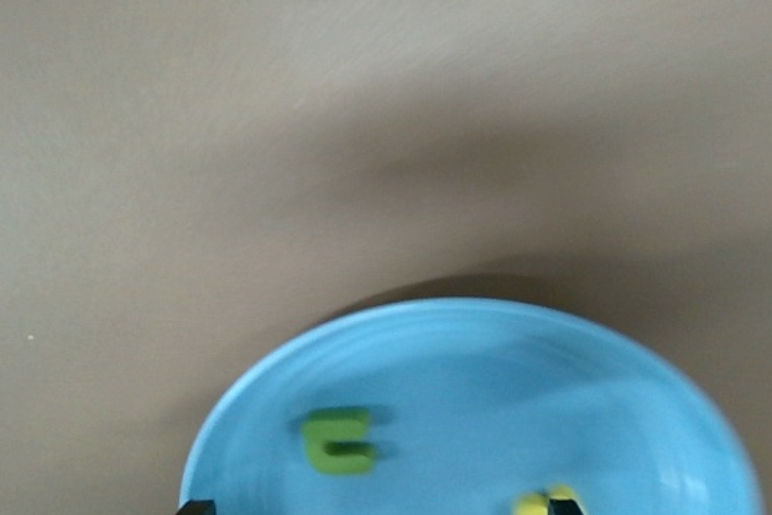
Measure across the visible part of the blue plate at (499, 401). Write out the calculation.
Real size: about 18.1 cm
Edges: (185, 469), (751, 469)
Size in the image = 751 - 185 = 566 px
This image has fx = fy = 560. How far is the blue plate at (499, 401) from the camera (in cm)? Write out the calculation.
Distance from the camera = focal length * real size / size in the image = 560 * 18.1 / 566 = 17.9 cm
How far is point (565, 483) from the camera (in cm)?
20.1
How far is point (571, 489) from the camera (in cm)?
20.2
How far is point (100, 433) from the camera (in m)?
0.215
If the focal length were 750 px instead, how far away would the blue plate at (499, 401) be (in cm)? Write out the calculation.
Distance from the camera = focal length * real size / size in the image = 750 * 18.1 / 566 = 24.0 cm
